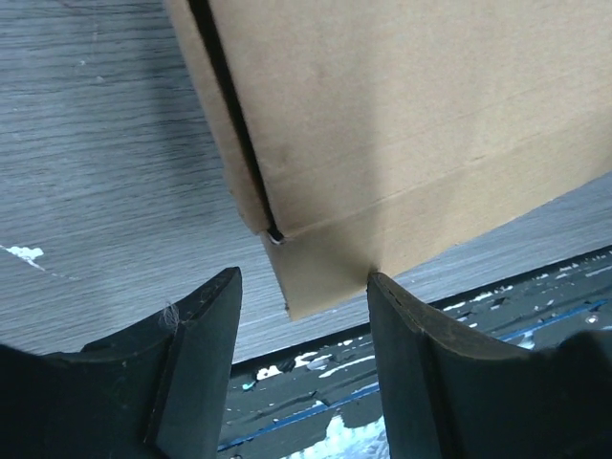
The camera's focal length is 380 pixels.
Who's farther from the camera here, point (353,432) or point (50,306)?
Point (353,432).

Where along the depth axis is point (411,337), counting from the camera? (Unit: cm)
8.6 cm, roughly.

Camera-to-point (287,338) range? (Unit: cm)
Somewhere near 22.7 cm.

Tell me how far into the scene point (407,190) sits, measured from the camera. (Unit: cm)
13.3 cm from the camera.

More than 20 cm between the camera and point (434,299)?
Yes.

